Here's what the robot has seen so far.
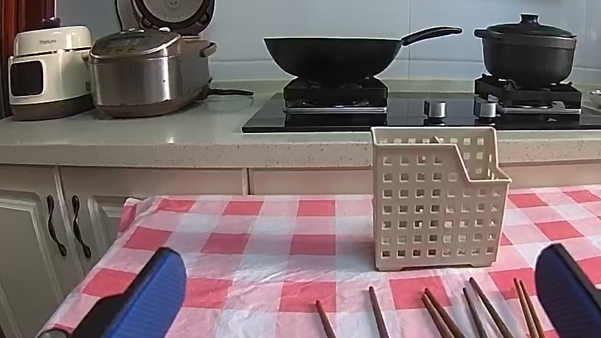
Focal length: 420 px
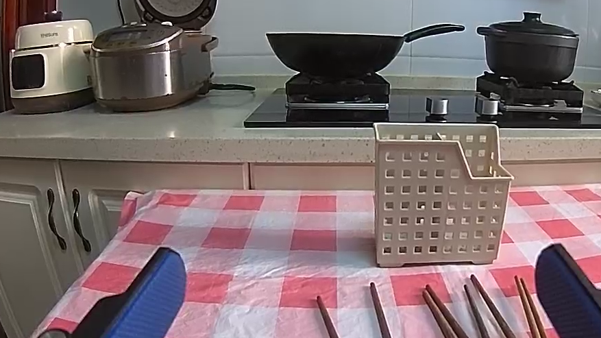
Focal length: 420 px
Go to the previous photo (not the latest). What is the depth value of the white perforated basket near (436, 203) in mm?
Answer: It's about 434 mm away.
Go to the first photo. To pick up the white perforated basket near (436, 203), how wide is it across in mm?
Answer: Maybe 146 mm.
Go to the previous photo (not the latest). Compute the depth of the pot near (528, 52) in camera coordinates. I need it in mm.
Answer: That's 860 mm.
